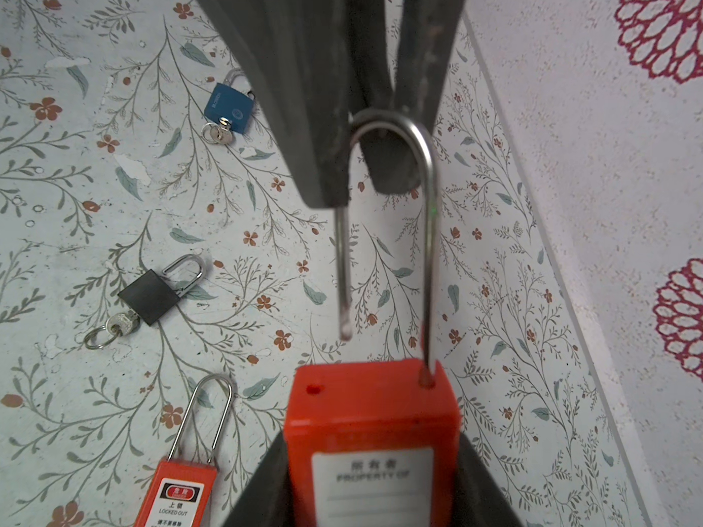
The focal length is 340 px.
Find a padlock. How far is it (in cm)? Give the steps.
Position in the image: (173, 509)
Edge pixels: (167, 458), (216, 477)
Size in the image = √((216 − 167)² + (477 − 458)²) = 53 px
Actual size ≈ 3.5 cm
Depth = focal length × actual size / size in the image = 340 × 3.5 / 53 = 22.5 cm
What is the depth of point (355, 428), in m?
0.071
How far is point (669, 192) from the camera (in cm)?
44.4
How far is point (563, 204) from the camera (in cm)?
55.6
